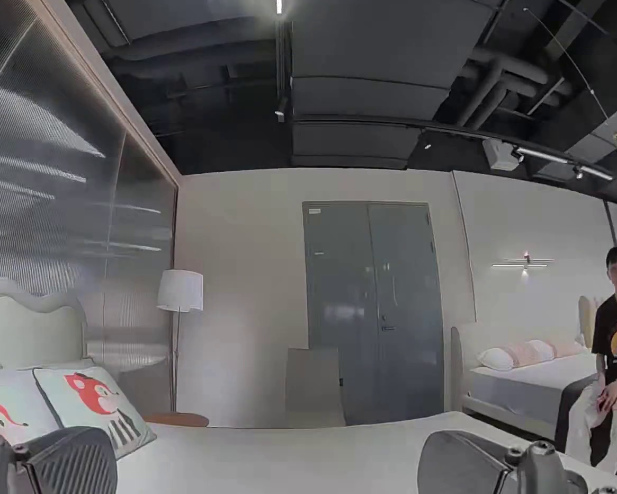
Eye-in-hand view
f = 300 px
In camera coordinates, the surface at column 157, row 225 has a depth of 260 cm.
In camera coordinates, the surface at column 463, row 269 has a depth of 315 cm.
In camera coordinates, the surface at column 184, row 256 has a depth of 297 cm.
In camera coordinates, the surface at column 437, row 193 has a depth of 340 cm.
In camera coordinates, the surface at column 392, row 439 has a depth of 100 cm.
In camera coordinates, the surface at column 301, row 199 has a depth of 324 cm.
